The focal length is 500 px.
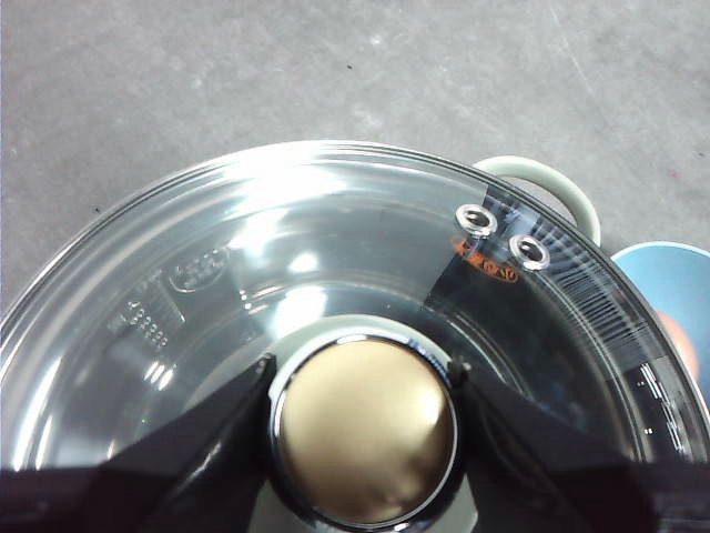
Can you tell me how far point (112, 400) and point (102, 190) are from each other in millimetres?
210

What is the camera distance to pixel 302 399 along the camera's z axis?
103mm

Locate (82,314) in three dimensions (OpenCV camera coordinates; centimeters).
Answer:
(-10.1, 1.7, 18.2)

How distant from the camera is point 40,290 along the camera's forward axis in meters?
0.178

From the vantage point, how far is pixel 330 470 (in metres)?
0.097

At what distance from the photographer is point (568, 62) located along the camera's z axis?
444 mm

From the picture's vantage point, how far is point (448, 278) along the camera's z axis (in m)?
0.209

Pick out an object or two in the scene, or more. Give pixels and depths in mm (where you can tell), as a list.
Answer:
- plate [666, 261]: 305 mm
- pale orange egg [677, 334]

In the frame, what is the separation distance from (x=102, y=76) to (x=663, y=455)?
17.23 inches

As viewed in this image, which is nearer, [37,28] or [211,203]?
[211,203]

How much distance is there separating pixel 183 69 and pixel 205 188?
0.254 m

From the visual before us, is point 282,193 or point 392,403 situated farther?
point 282,193

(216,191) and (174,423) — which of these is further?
(216,191)

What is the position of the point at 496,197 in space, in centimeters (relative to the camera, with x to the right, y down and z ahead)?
(5.5, -2.9, 20.7)

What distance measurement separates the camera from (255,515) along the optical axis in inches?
4.30

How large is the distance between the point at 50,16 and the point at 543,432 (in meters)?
0.511

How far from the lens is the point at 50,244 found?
0.334m

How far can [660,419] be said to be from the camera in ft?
0.588
